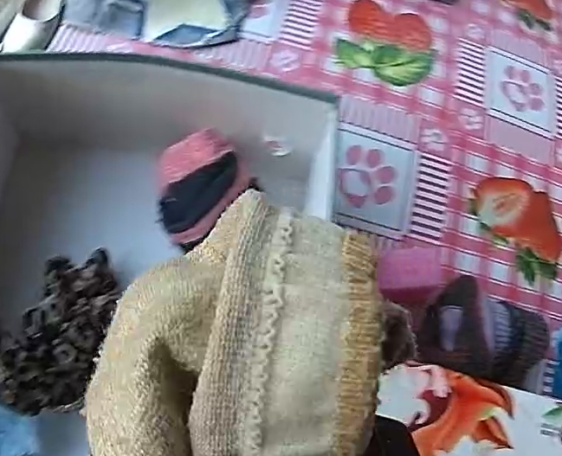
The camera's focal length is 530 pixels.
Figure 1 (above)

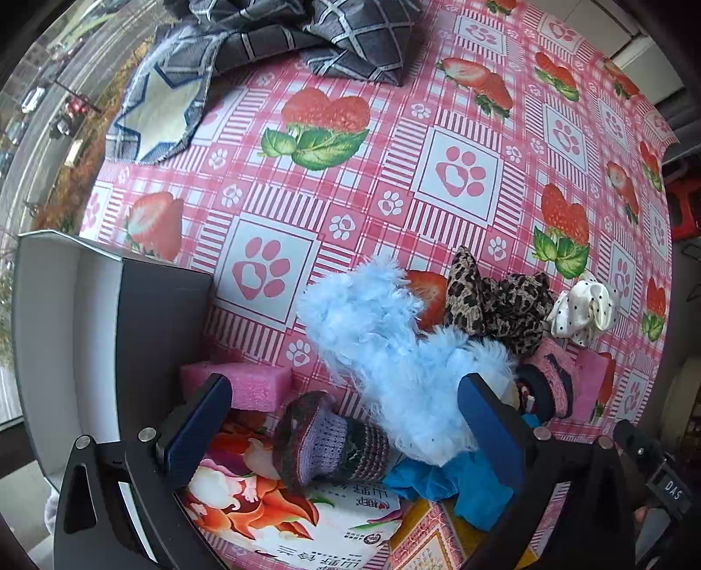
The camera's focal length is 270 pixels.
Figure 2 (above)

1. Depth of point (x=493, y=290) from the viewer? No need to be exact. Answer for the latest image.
About 8 inches
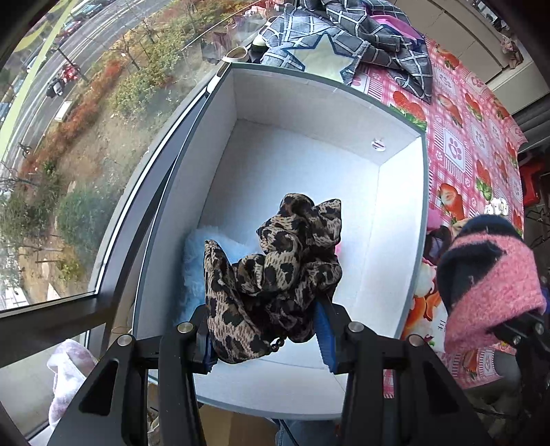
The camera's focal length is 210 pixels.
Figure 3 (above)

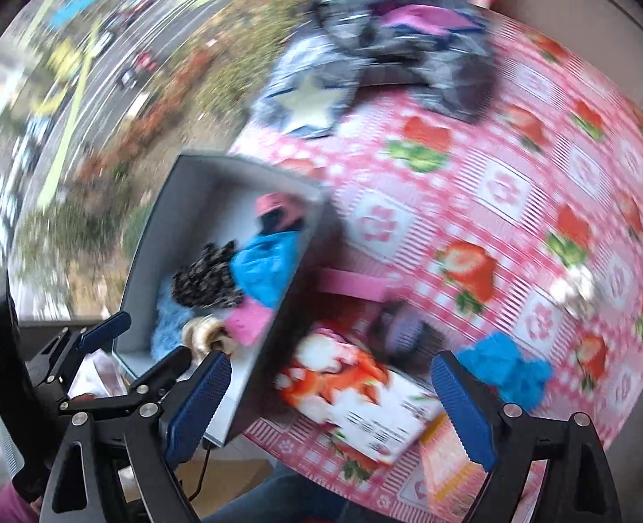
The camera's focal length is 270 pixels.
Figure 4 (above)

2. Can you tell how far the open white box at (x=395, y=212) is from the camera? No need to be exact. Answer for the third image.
About 7 inches
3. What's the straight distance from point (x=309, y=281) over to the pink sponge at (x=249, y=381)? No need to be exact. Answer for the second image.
About 4 inches
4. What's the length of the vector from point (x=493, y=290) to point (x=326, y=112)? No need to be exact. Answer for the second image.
About 9 inches
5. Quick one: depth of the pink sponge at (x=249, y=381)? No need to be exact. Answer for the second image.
About 7 inches
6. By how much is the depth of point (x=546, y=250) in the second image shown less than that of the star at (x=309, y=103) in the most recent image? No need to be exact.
4 inches
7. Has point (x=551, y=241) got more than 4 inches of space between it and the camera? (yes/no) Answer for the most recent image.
Yes
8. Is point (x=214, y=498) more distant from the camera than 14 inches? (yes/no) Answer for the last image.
Yes
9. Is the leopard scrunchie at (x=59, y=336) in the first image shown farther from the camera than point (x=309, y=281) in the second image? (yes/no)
Yes
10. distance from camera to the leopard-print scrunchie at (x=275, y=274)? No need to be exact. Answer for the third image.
About 3 inches
